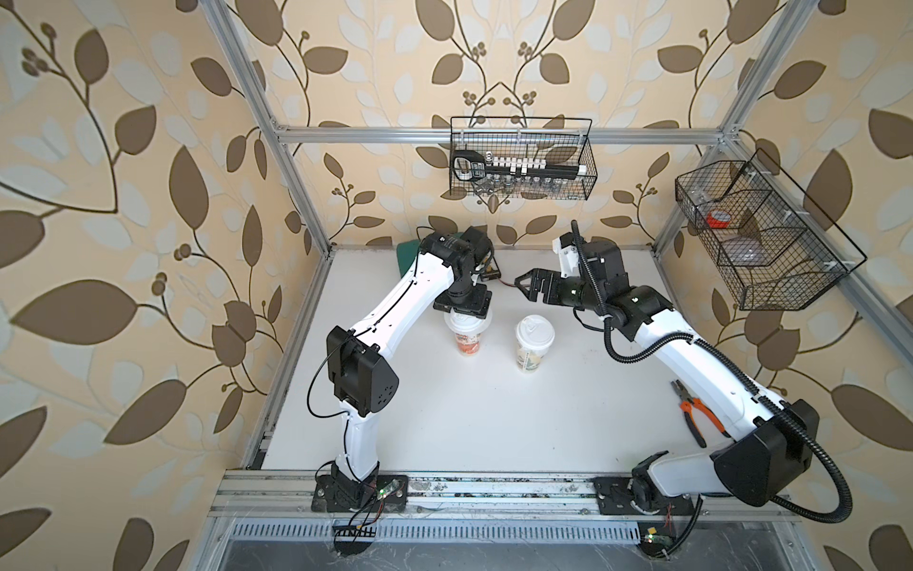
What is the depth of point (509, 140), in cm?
93.8
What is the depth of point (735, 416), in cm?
43.4
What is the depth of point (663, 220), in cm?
118.1
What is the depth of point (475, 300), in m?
0.736
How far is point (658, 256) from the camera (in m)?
1.270
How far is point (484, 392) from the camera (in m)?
0.909
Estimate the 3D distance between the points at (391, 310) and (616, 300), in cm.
35.1
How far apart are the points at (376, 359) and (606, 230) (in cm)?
98.7
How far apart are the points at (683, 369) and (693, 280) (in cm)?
78.5
